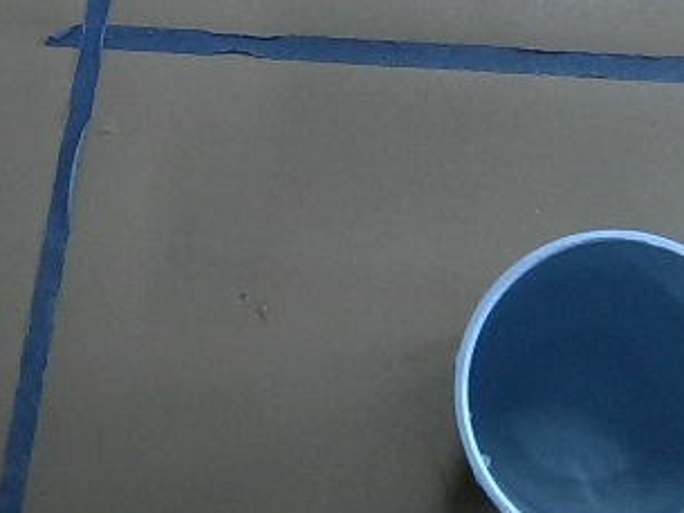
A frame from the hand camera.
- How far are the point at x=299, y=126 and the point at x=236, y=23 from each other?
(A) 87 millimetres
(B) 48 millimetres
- (B)
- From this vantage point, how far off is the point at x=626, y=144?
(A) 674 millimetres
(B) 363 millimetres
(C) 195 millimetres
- (B)
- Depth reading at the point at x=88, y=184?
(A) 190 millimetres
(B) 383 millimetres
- (B)
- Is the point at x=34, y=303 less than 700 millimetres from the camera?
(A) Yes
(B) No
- (A)
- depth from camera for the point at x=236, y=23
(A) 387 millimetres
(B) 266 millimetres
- (A)
